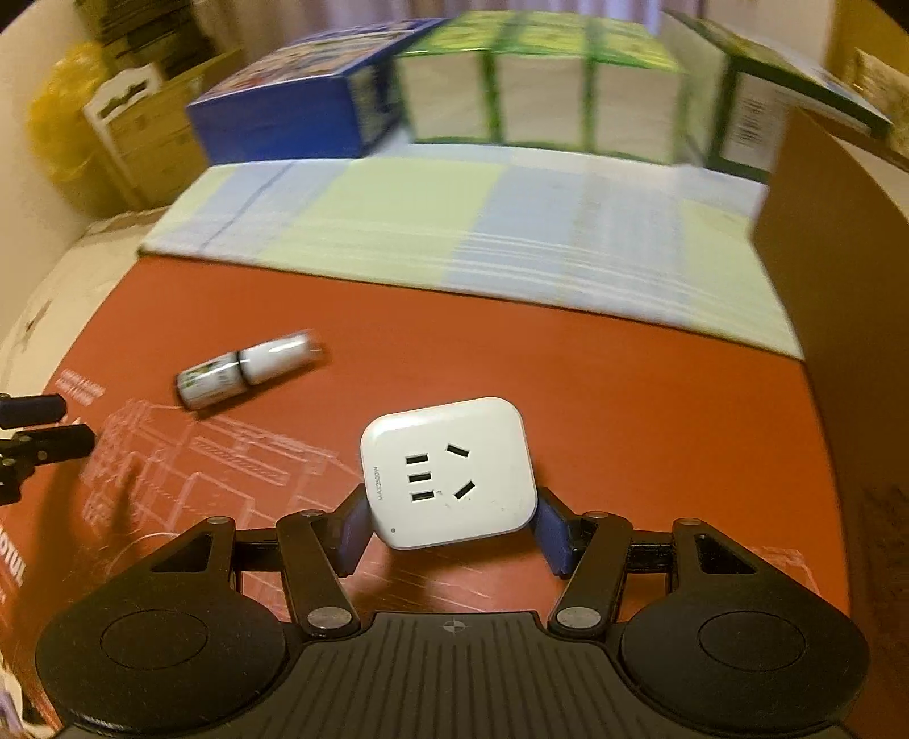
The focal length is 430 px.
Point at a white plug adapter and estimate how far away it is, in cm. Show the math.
Location: (449, 472)
Endpoints: (366, 488), (531, 459)
Span in pixels = √((531 - 366)² + (488 - 459)²) = 168 px
True span ≈ 4.9 cm
Distance from the camera = focal length × true span / span in pixels = 430 × 4.9 / 168 = 12.5 cm
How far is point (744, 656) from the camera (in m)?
0.041
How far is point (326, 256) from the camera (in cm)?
27.8
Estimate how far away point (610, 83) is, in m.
0.257
